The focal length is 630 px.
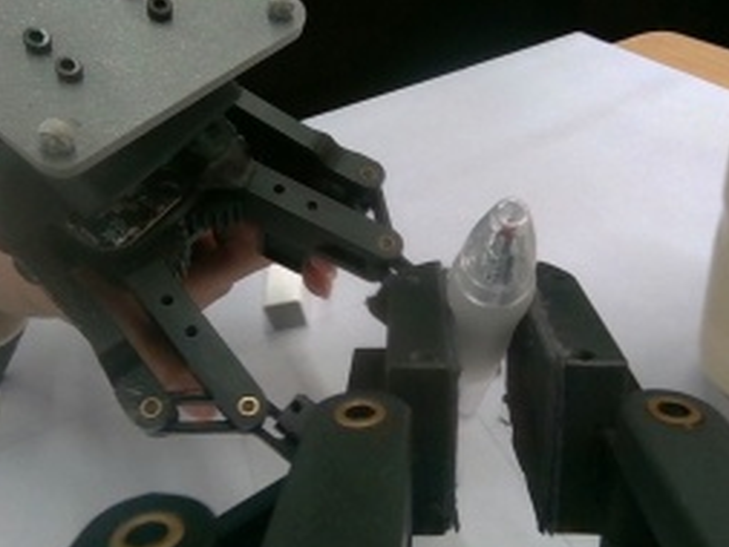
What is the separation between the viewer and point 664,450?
61 mm

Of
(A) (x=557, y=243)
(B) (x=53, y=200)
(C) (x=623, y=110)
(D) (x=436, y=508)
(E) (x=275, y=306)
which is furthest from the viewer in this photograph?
(C) (x=623, y=110)

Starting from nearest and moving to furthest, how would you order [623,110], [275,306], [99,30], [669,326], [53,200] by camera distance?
1. [99,30]
2. [53,200]
3. [669,326]
4. [275,306]
5. [623,110]

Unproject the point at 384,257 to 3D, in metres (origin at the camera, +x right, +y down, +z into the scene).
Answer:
(0.006, -0.004, 0.175)

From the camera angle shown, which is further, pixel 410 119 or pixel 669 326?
pixel 410 119

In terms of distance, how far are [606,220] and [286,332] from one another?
18.5 centimetres

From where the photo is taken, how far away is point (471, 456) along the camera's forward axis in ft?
0.788

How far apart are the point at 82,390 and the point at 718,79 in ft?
1.665

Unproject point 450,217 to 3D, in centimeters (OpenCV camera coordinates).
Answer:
(5.2, -3.3, 37.2)

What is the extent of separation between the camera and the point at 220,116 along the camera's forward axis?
0.172 metres

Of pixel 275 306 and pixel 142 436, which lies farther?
pixel 275 306

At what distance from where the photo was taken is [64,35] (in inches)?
5.04

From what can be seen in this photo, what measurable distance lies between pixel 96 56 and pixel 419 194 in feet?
0.937

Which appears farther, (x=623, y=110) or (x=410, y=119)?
(x=410, y=119)

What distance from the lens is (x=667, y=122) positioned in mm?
411

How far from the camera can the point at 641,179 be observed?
0.363m

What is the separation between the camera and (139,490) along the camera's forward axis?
0.262 meters

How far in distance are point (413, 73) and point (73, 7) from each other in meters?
1.212

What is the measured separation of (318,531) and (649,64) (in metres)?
0.525

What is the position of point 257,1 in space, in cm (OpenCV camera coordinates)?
(-2.3, -5.9, 13.8)

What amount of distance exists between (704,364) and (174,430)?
7.58 inches

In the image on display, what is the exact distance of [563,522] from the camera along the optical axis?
0.255 feet

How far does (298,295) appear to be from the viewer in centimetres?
31.3
